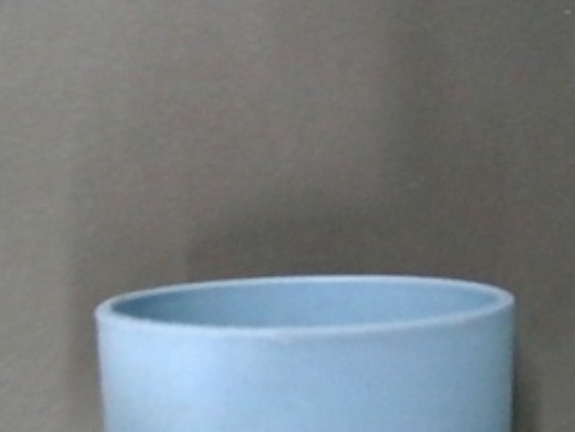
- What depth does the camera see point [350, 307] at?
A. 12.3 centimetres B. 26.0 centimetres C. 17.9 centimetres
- C
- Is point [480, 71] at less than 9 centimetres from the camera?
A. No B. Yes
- A
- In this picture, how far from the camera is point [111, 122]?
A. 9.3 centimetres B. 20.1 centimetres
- B
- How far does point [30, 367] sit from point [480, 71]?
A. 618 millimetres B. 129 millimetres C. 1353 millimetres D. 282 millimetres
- B
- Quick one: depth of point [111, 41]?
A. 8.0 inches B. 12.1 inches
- A
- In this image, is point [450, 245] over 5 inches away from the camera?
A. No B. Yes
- B
